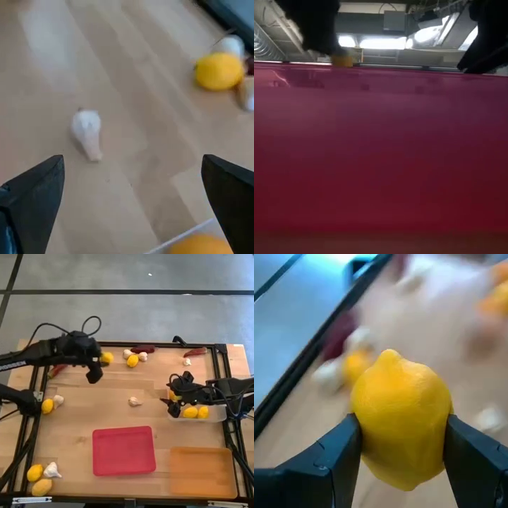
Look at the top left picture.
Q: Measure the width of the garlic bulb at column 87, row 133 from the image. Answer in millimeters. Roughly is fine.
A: It measures about 32 mm.
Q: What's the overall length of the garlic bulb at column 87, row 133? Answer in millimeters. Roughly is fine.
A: It measures roughly 59 mm.
